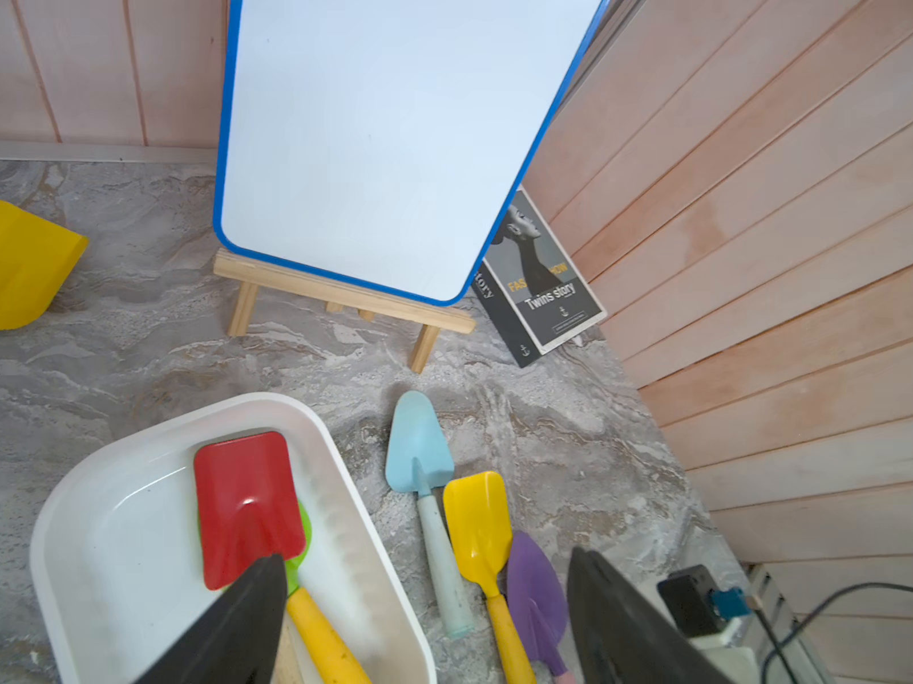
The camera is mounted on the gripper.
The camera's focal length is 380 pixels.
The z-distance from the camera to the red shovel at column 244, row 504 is twenty-eight centimetres.
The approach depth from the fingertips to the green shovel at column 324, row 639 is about nine centimetres.
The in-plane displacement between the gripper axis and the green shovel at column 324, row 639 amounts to seven centimetres to the left and twenty centimetres down.
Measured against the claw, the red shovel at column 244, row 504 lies left.
